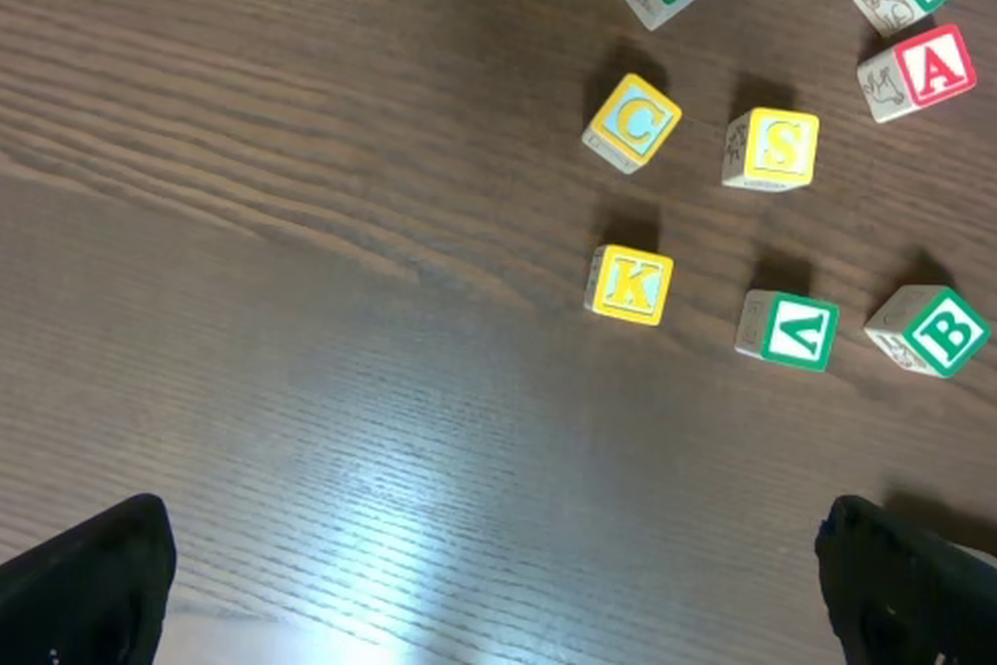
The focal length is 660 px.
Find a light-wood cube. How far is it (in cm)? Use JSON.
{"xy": [927, 328], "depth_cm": 28.6}
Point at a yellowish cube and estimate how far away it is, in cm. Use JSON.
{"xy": [631, 271], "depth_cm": 28.5}
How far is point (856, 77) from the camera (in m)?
0.311
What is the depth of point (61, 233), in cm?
31.6
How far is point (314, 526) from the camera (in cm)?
32.2
